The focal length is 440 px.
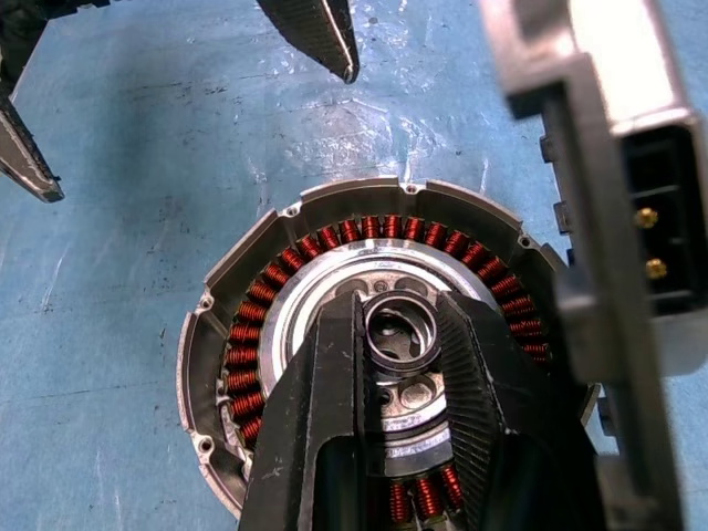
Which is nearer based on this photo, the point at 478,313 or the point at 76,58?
the point at 478,313

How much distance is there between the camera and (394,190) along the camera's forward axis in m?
0.114

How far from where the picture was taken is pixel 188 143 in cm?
18.6

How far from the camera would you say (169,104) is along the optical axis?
0.202 metres

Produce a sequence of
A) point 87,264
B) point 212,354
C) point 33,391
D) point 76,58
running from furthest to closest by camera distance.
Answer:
1. point 76,58
2. point 87,264
3. point 33,391
4. point 212,354

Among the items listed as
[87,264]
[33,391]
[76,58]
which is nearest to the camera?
[33,391]

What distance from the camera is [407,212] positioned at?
117mm

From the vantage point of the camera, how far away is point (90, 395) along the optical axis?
13.0 cm

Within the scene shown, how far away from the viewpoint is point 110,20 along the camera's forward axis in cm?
25.7

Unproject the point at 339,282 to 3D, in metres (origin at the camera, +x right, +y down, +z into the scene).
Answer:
(-0.002, 0.004, 0.106)

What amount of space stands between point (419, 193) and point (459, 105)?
89mm

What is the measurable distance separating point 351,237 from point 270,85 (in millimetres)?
120

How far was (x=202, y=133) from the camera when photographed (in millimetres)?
188

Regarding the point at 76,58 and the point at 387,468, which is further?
the point at 76,58

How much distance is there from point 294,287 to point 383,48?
0.153m

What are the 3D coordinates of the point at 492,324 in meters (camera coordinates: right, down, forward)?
(0.026, 0.010, 0.078)

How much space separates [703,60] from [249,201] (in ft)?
0.669

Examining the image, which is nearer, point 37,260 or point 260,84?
point 37,260

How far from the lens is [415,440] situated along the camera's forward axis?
8.7cm

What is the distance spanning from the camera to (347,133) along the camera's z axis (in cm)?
17.9

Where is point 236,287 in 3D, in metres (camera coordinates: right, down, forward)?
(-0.029, 0.005, 0.112)

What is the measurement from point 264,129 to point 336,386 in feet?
0.482
